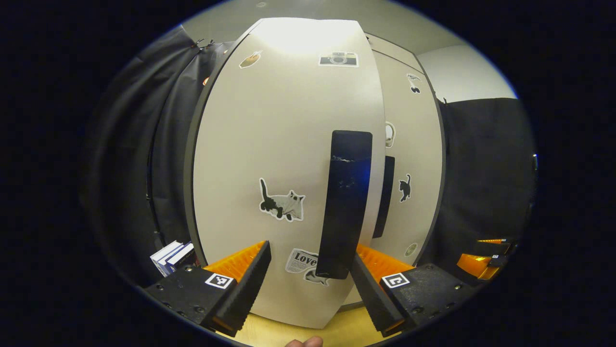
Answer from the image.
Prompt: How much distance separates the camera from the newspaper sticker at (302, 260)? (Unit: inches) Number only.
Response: 5.8

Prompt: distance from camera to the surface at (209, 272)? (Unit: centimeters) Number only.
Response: 6.5

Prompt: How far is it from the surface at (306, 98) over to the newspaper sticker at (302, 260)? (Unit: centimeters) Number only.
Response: 19.6

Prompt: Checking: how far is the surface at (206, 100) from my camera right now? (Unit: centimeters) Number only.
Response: 16.6

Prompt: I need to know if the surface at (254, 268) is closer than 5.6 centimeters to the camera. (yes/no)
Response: No.

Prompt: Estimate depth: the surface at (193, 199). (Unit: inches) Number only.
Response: 6.8

